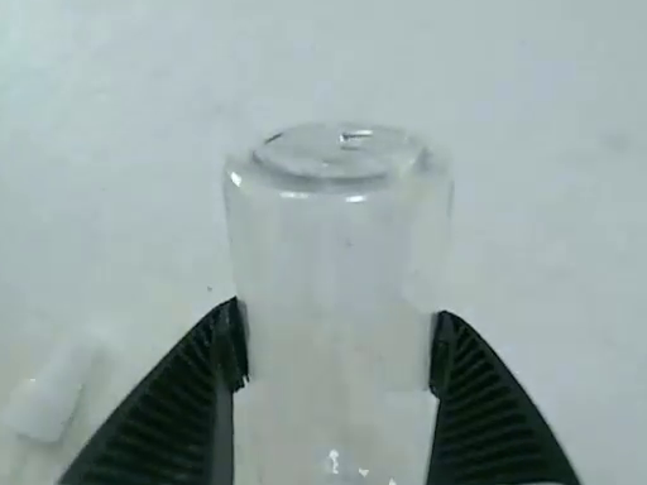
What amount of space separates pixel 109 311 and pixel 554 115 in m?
0.20

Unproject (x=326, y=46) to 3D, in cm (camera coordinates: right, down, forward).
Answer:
(0.2, -9.5, 28.0)

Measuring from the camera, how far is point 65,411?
0.24 metres

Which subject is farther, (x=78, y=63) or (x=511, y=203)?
(x=78, y=63)

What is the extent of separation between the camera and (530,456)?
0.09 m

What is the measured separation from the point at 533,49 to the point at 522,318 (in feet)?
0.38

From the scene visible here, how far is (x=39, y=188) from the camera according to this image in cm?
30.6

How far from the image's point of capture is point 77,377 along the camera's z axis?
0.807 ft

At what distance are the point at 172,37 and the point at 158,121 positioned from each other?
0.06 metres

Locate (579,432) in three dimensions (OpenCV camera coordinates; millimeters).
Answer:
(78, 58, 170)

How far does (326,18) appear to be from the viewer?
0.29m

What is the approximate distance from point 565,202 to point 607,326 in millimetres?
48

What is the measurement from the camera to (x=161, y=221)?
0.27m

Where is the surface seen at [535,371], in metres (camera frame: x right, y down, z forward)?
(0.069, 0.042, 0.183)

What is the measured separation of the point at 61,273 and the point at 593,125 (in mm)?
241

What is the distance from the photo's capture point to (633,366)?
173mm

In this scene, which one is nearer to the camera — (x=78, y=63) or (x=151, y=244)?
(x=151, y=244)

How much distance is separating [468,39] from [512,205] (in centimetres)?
8.5

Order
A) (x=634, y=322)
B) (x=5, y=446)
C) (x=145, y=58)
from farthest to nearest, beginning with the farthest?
(x=145, y=58), (x=5, y=446), (x=634, y=322)

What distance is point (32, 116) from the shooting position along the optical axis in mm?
335

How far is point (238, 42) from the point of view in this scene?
303 millimetres

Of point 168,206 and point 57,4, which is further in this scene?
point 57,4

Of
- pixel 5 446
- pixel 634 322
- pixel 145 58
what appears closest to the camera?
pixel 634 322
